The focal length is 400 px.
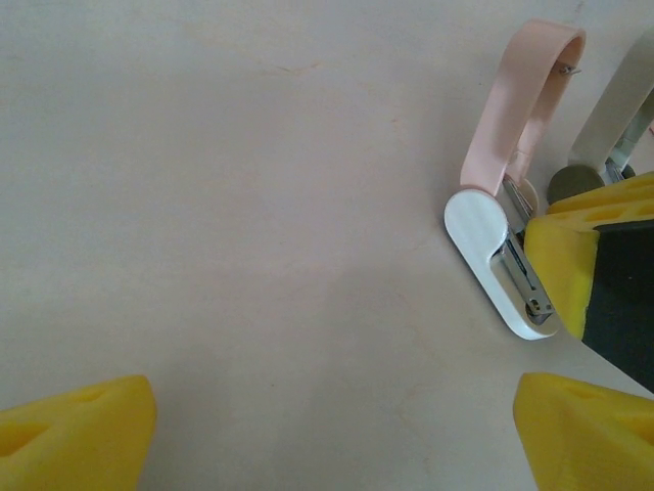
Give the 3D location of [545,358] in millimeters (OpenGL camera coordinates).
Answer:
(86, -45, -158)

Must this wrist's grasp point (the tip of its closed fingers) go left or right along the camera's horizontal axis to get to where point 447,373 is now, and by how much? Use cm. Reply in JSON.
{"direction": "right", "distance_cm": 4.1}

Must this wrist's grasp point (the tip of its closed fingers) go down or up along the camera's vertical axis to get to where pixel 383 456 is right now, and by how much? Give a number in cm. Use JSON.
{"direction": "down", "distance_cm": 3.1}

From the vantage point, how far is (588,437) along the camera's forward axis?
0.223 ft

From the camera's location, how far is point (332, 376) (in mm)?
127

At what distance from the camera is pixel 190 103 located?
0.144 m

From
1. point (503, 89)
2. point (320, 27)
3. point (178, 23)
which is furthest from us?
point (320, 27)

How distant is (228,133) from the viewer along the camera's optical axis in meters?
0.145

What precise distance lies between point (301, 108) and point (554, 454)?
13.7cm

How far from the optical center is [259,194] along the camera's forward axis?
140mm

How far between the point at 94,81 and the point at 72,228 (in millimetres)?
54

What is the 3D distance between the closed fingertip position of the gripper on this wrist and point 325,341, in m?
0.037

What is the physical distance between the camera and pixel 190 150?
0.137 meters

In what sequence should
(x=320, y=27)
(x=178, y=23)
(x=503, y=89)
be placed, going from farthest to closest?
(x=320, y=27) → (x=178, y=23) → (x=503, y=89)

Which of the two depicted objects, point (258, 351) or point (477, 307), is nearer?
point (258, 351)

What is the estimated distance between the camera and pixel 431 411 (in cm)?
13.4

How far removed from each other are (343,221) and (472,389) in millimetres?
76

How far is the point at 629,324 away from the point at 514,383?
55 mm

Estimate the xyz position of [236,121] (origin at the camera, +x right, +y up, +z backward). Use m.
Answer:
(-0.033, 0.045, -0.147)

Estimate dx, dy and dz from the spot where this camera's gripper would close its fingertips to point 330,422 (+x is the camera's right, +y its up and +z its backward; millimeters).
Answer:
(-1, -19, -29)

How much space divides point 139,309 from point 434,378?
98 millimetres

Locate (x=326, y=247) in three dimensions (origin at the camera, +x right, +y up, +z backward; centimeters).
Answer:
(0.0, -0.1, -14.2)

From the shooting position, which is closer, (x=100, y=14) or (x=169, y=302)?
(x=169, y=302)

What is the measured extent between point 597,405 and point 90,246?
0.130m

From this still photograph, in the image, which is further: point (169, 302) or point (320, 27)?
point (320, 27)

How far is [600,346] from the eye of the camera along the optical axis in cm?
11.3

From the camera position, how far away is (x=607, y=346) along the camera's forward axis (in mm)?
111
